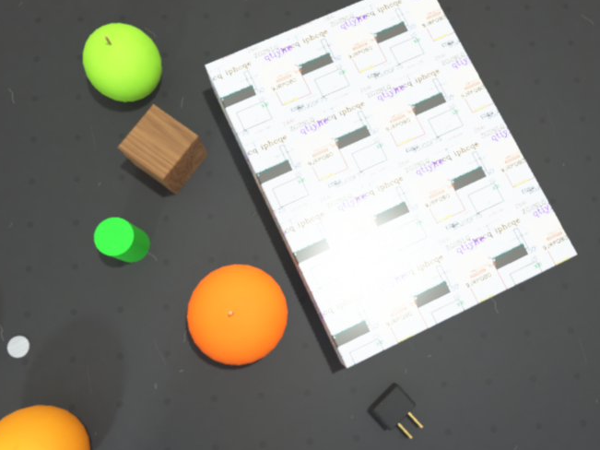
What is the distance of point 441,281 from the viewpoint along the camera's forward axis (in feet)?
1.273

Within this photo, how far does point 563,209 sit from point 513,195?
9.0 centimetres

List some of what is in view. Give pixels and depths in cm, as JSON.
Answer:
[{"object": "charger", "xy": [394, 407], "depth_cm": 40.1}, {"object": "box", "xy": [386, 169], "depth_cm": 40.6}, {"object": "cylinder", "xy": [121, 240], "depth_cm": 40.1}, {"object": "cube", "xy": [164, 148], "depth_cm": 41.3}]

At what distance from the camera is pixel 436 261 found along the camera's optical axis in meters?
0.391

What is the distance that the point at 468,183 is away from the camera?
15.92 inches

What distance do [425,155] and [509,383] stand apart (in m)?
0.217

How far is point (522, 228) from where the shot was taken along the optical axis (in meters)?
0.397

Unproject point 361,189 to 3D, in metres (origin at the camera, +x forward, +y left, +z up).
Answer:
(0.403, -0.052, 0.029)

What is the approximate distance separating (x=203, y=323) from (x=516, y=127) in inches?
13.73

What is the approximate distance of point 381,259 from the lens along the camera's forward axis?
1.283 ft

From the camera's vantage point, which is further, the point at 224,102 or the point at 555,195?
the point at 555,195

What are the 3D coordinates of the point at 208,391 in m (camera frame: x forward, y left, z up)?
(0.420, 0.080, -0.146)

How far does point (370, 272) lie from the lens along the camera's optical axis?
0.389m

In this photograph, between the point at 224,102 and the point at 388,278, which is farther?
the point at 224,102

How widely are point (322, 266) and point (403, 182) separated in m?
0.099

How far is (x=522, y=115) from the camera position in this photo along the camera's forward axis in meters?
0.474

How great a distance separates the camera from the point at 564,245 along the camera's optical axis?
0.395 meters
